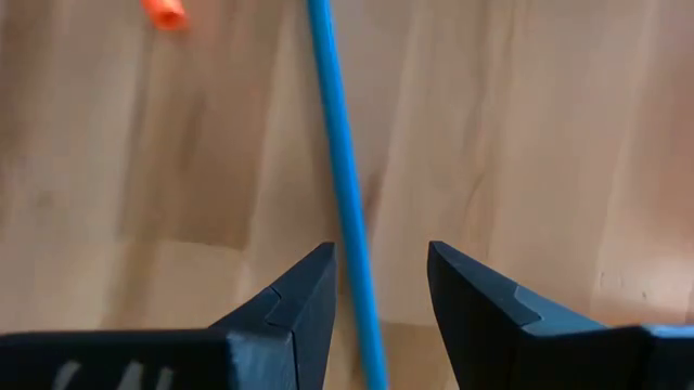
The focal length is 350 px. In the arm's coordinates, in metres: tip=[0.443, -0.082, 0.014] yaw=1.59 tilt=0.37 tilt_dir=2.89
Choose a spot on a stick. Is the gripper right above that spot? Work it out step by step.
Stick: pixel (346, 206)
Where the gripper would land: (378, 247)
Offset right in the image ≈ -0.012 m
Offset up in the image ≈ 0.014 m
Image right, in the arm's axes = (cos(yaw), sin(yaw)) = (cos(1.59), sin(1.59)) = (-0.019, 1.000)
Image up, in the arm's axes = (-sin(yaw), cos(yaw)) = (-1.000, -0.019)
Move = offset right × image right + offset up × image up = -0.012 × (-0.019, 1.000) + 0.014 × (-1.000, -0.019) = (-0.014, -0.012) m
Target = tip + move = (0.443, -0.082) + (-0.014, -0.012) = (0.429, -0.094) m
Length of the move = √((-0.014)² + (-0.012)²) = 0.018 m
Lined up (within 0.02 m)? 0.018 < 0.02, so yes
